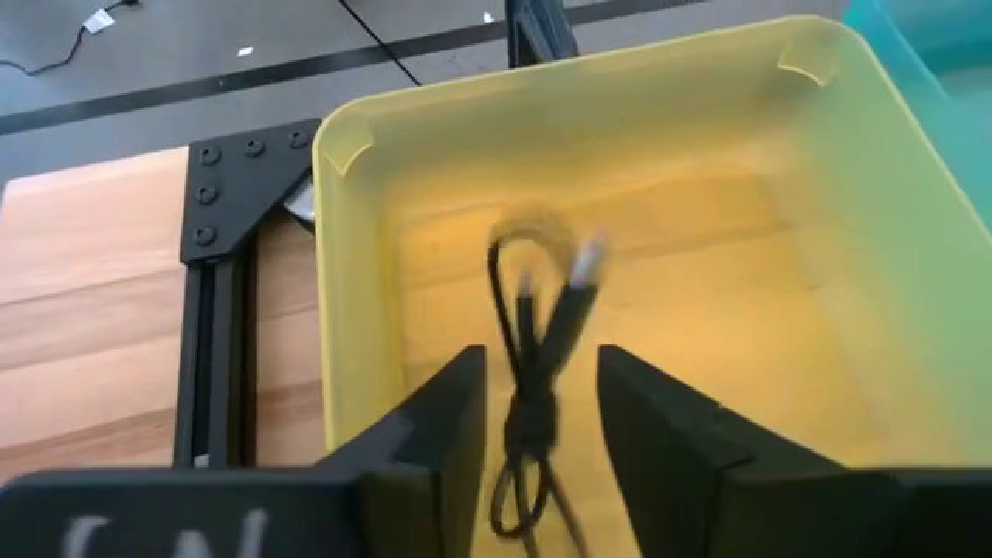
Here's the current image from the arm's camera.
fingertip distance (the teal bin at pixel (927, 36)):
23 cm
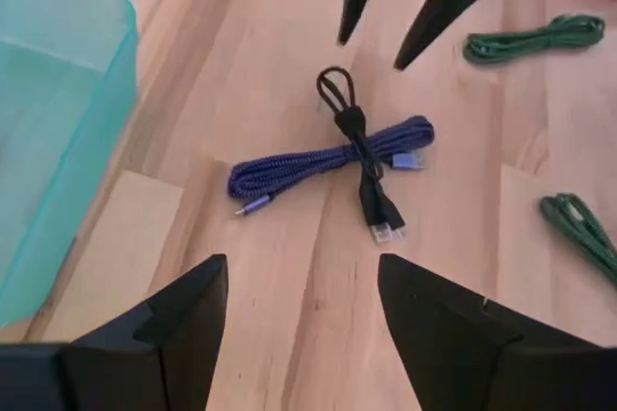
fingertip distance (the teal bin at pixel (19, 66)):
25 cm
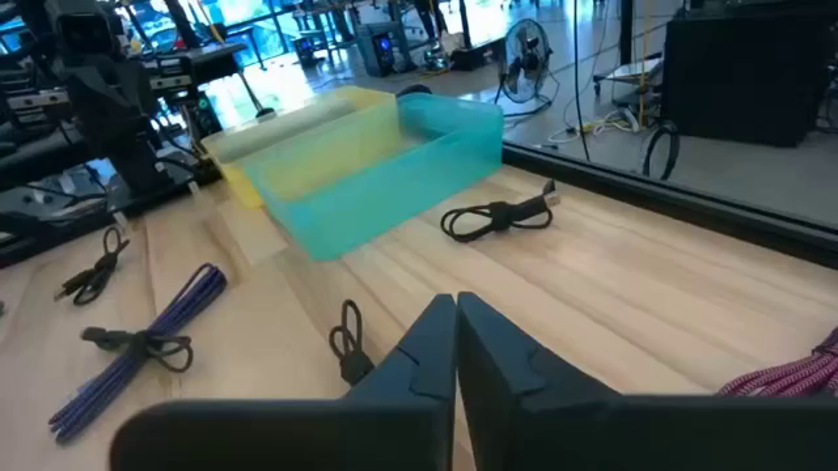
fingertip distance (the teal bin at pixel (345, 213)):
28 cm
